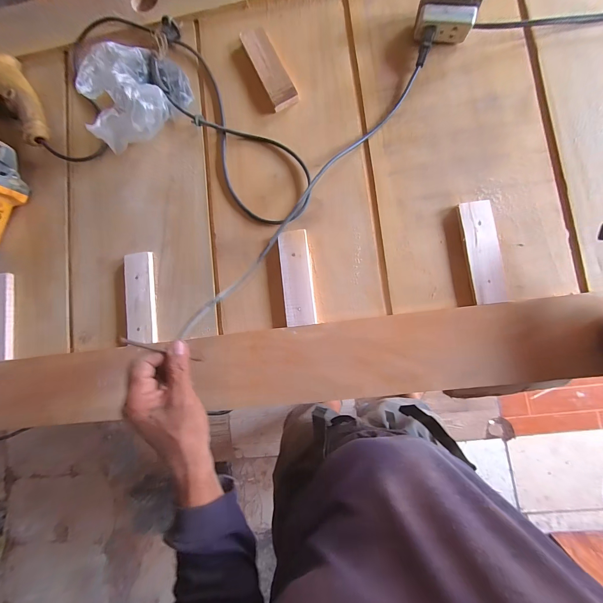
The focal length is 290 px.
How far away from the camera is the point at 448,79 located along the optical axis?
1.491ft

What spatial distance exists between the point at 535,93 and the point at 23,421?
0.964m

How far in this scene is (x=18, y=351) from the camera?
19.36 inches

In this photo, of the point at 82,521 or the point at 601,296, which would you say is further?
the point at 82,521

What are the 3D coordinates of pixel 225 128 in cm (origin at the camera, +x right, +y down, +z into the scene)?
(-13.1, -29.6, 49.2)

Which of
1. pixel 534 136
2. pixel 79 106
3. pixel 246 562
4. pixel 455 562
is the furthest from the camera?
pixel 79 106

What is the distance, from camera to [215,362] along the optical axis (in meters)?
0.448

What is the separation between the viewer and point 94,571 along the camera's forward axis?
1.296 meters

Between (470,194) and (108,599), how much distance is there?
6.697ft

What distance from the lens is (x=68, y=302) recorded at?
0.497 metres

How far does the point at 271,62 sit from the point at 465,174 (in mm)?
363

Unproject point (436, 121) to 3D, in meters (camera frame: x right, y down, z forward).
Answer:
(0.213, -0.283, 0.451)

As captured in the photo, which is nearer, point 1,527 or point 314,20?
point 314,20

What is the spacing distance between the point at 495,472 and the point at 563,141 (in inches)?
51.33

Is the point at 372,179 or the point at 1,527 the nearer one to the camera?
the point at 372,179

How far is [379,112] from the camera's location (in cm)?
46.2

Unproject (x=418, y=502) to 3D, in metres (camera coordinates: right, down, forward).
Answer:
(0.111, 0.191, 0.272)

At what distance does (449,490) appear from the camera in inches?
11.25

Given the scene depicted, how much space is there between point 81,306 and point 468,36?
30.34 inches

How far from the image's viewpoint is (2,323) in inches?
19.19

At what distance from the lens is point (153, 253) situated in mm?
485

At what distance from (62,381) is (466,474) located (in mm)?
609

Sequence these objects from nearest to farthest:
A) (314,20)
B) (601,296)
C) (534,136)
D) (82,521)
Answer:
(601,296), (534,136), (314,20), (82,521)
